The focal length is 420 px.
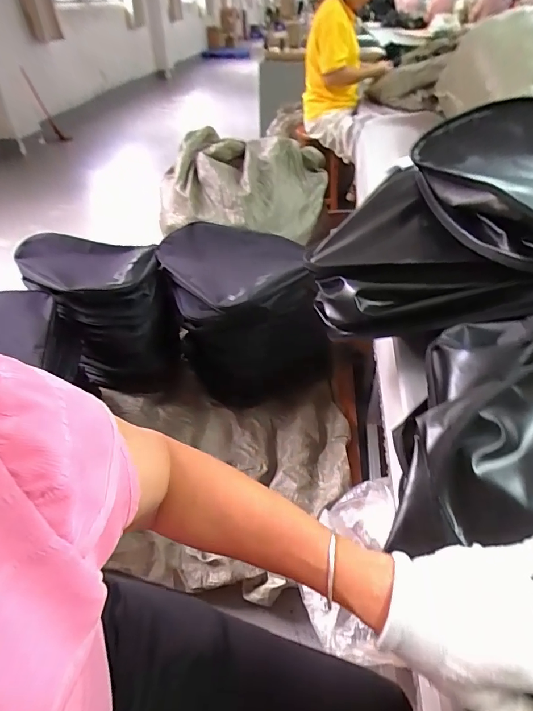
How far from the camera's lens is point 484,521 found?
32.1cm

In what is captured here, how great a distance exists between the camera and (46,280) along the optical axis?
4.039ft

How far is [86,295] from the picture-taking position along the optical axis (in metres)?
1.199

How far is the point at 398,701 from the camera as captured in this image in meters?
0.471

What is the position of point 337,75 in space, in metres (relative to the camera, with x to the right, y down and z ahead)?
(0.366, -1.447, 2.189)

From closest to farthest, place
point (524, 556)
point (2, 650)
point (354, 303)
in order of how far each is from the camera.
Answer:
point (2, 650) < point (524, 556) < point (354, 303)

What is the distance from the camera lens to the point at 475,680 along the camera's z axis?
262mm

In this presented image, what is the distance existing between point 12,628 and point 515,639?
28.9 centimetres

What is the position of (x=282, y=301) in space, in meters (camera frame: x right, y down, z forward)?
(0.046, -0.161, 1.256)

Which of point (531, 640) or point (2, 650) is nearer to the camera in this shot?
point (2, 650)

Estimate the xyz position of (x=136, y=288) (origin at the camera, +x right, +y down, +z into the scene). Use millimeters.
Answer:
(-376, -195, 1224)

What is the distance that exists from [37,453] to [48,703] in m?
0.140

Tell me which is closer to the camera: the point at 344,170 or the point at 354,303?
the point at 354,303

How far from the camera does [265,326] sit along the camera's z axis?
1259 millimetres

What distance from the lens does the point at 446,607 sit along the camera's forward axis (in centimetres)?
29.2

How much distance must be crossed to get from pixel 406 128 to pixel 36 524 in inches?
81.76

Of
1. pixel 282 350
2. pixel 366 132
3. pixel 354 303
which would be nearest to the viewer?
pixel 354 303

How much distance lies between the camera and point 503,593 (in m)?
0.285

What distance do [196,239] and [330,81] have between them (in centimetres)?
141.9

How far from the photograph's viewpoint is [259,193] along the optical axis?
161.6 cm

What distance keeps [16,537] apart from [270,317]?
1067mm

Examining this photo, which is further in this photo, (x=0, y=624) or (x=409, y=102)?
(x=409, y=102)

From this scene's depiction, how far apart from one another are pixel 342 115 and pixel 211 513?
91.84 inches
